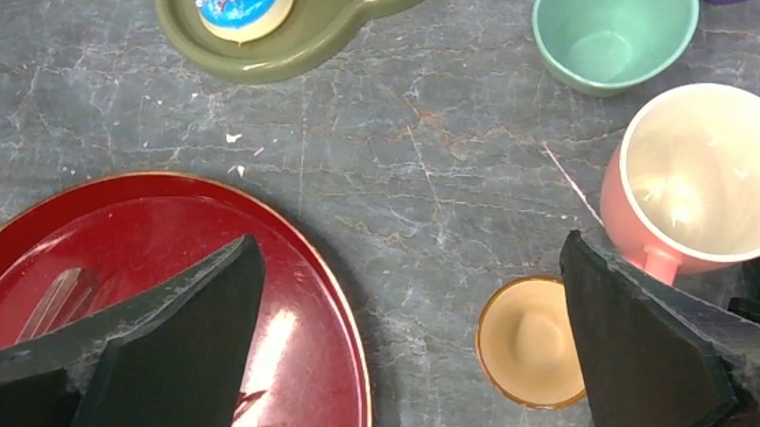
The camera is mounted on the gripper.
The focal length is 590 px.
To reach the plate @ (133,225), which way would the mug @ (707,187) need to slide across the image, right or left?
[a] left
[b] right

a

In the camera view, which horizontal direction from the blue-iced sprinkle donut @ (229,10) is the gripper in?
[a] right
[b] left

a

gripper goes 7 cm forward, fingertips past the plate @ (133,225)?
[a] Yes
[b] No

b

